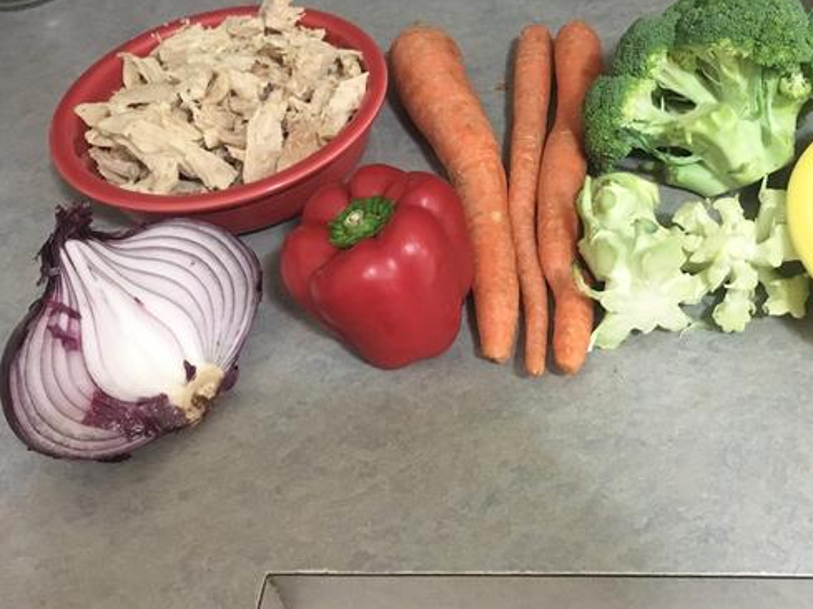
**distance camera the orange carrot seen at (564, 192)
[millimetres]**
~813 millimetres.

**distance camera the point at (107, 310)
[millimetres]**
~709 millimetres.

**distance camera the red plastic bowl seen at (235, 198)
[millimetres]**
~765 millimetres.

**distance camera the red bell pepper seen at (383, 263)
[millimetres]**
~721 millimetres.

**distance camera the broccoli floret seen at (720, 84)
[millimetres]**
~794 millimetres.

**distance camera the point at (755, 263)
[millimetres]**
~760 millimetres.

